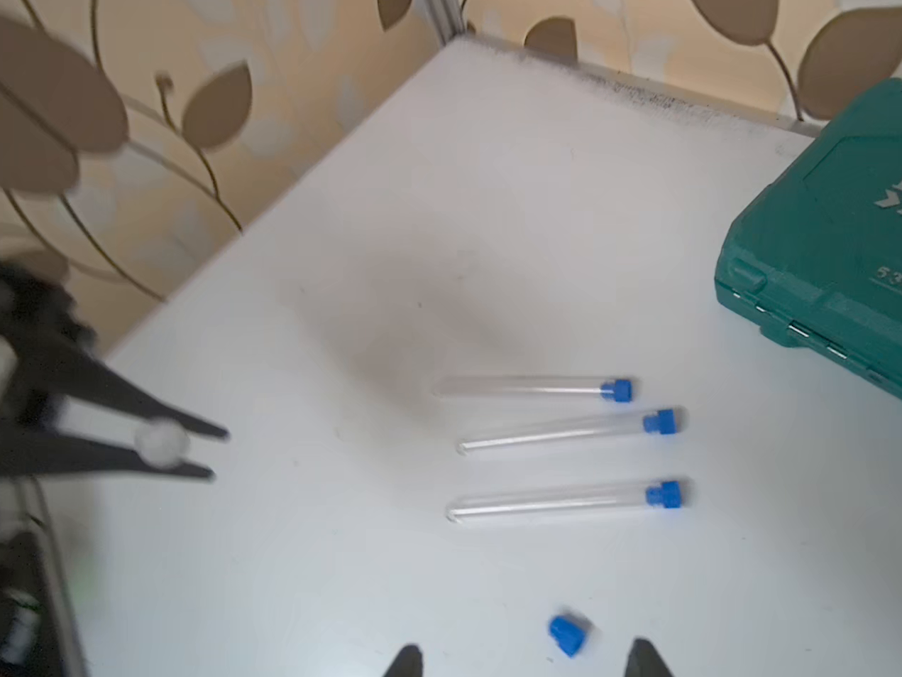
Assuming grippers parked at each side edge of the image and the closer one picks things up, will the left gripper pick up the blue stopper near (x=666, y=494)?
A. yes
B. no
B. no
If this image were projected onto a see-through screen, is the blue stopper near (x=666, y=494) on the right or left for viewers behind the screen?
A. right
B. left
B. left
In the camera image, if the gripper moves a little to the right, is it moving toward or away from the test tube near (x=661, y=420)?
A. toward
B. away from
A. toward
